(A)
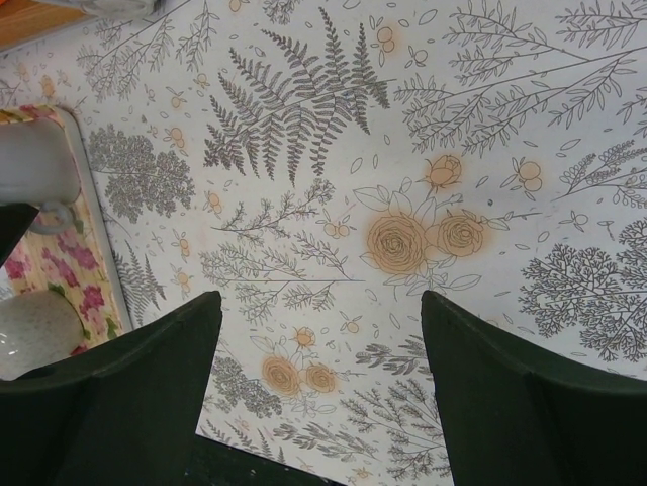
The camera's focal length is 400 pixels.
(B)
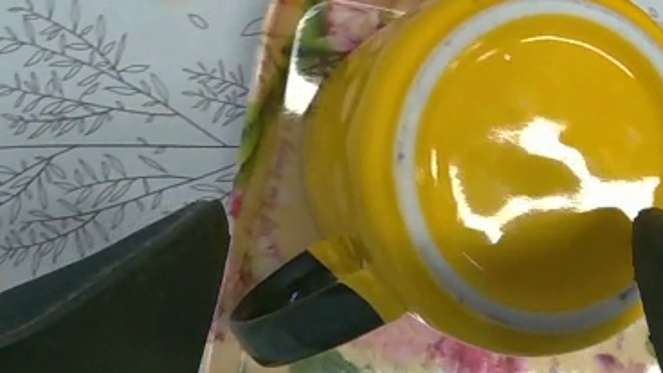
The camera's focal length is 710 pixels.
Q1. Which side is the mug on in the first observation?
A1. left

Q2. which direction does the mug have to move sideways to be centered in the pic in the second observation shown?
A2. left

